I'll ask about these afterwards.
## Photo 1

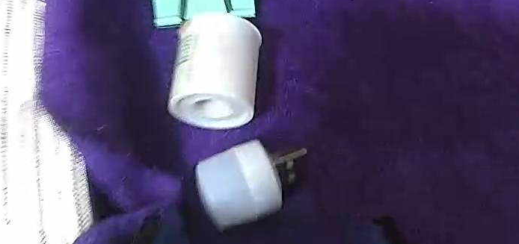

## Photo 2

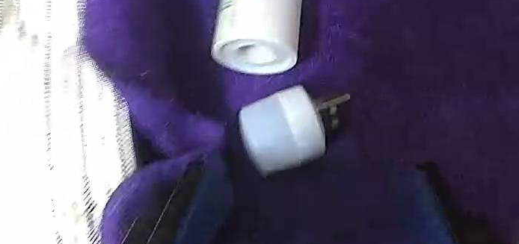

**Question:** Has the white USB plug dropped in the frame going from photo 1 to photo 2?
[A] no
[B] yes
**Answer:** A

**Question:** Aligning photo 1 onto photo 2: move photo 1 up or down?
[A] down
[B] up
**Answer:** B

